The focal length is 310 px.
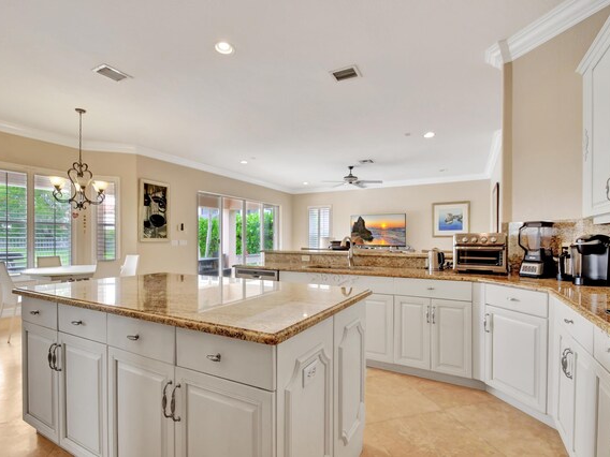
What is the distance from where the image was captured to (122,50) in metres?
2.62

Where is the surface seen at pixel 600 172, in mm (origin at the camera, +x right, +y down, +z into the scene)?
(1765, -336, 1813)

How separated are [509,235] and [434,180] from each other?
219 inches

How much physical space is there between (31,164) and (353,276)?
193 inches

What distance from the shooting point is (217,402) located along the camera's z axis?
3.77ft

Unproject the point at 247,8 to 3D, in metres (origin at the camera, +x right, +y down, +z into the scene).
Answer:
(-0.38, -1.47, 2.11)

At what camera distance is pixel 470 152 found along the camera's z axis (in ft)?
18.0

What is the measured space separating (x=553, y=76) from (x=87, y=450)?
3.82m

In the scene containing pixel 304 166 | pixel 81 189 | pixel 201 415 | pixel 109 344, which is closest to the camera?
pixel 201 415

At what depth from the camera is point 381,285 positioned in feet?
9.31

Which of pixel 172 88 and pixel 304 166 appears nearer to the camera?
pixel 172 88

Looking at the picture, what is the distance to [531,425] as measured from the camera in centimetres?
200

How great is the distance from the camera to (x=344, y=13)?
2148mm

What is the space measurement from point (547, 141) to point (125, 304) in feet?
10.0

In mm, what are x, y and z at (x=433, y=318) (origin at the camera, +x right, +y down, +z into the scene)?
(1082, 754, 2610)

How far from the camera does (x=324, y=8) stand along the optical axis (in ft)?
6.88

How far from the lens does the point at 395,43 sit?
8.05 ft

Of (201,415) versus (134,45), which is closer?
(201,415)

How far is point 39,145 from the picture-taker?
475 cm

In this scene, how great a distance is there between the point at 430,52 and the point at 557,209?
1612 mm

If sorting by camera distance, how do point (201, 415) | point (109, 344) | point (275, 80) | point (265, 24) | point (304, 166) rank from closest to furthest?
point (201, 415) < point (109, 344) < point (265, 24) < point (275, 80) < point (304, 166)

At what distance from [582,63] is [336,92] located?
2007 mm
